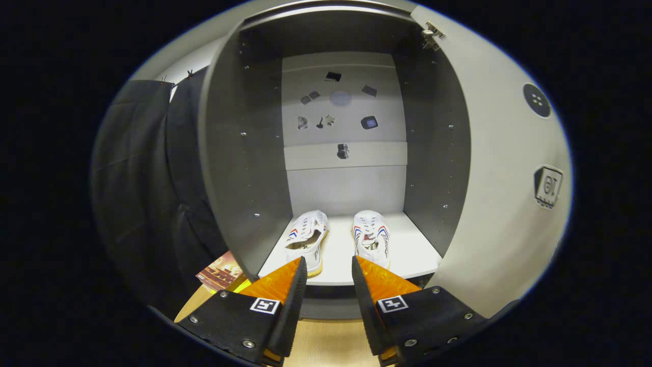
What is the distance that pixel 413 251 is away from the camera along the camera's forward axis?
0.933 ft

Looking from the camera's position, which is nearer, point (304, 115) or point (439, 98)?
point (439, 98)

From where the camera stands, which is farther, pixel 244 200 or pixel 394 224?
pixel 394 224

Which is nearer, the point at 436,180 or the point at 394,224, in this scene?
the point at 436,180

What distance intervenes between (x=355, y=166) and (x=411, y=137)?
0.588 feet

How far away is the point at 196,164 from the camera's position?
0.613 meters

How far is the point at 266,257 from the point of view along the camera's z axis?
290 mm

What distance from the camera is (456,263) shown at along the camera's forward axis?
0.182 m

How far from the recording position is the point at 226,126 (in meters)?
0.195

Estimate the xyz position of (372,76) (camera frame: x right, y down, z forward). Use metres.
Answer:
(0.125, -0.384, 0.372)

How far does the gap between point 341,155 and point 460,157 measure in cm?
30.9

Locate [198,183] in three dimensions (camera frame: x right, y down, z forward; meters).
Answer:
(-0.661, -0.037, 0.646)

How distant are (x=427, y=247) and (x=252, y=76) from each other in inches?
21.10

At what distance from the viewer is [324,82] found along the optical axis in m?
0.385

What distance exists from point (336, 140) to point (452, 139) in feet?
0.983

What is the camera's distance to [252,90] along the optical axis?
0.248m

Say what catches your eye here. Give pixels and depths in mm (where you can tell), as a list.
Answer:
- black cloth (147,193)
- white bottom shelf (412,255): 275 mm
- wooden floor (326,341)
- shoe cabinet (244,167): 253 mm

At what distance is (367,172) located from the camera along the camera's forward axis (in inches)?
18.04
